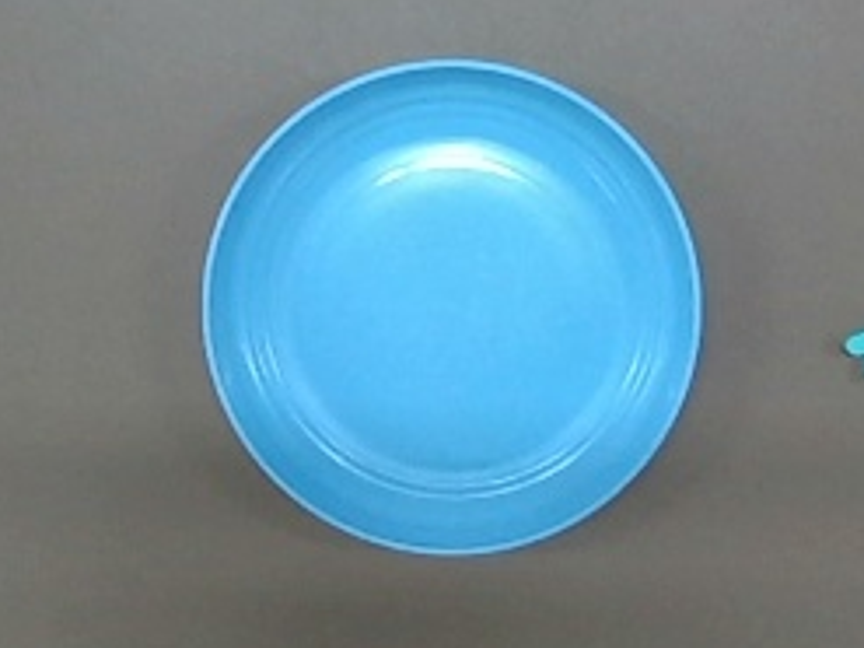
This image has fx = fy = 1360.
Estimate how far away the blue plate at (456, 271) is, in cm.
53.9
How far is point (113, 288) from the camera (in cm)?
55.9
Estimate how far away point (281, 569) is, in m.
0.57
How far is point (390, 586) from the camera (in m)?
0.57
